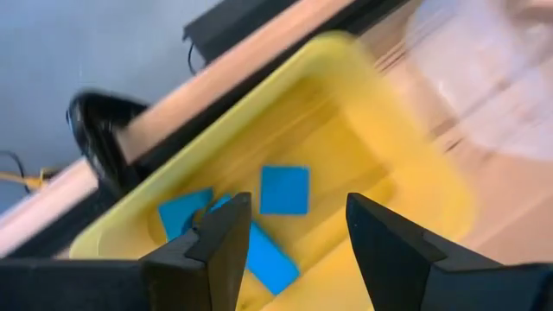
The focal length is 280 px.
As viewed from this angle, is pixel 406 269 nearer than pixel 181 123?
Yes

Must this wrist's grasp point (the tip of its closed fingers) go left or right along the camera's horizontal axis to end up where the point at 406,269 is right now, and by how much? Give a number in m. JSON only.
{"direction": "right", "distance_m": 0.022}

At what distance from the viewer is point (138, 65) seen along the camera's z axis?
40.36 inches

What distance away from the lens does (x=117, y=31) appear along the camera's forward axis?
3.333ft

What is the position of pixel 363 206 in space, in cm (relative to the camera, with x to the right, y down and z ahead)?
(2.8, 1.6, 9.2)

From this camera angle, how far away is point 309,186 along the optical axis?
20.6cm

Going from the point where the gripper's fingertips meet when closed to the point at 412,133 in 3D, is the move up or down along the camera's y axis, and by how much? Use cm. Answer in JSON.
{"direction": "up", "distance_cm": 3.2}

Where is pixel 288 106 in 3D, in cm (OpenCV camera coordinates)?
(0.7, -3.7, 20.1)

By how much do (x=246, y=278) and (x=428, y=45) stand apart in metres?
0.218

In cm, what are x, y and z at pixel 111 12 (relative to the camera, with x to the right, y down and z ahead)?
(-60.7, -53.2, 101.1)

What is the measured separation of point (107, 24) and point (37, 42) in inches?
10.48

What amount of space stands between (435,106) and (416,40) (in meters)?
0.051

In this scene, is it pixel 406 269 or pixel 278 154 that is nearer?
pixel 406 269

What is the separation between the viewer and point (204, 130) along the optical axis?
18.2 centimetres

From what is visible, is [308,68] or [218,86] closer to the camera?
[308,68]

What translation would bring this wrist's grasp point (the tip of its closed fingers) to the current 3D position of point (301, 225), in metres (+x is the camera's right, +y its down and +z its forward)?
(0.007, 0.031, 0.098)

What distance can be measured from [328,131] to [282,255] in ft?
0.306

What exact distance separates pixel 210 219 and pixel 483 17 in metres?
0.242

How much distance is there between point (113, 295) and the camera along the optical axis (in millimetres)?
35

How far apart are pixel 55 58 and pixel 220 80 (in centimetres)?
117.5

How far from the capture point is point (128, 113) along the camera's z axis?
0.685ft

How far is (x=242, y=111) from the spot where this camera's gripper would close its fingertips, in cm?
6.9

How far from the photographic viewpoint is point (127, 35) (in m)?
1.018

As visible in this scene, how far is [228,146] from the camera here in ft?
0.662

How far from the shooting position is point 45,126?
103.8 cm

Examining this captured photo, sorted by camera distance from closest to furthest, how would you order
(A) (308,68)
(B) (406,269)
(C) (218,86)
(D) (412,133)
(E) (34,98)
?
(B) (406,269) < (D) (412,133) < (A) (308,68) < (C) (218,86) < (E) (34,98)

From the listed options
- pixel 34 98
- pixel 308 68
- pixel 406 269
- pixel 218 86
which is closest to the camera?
pixel 406 269
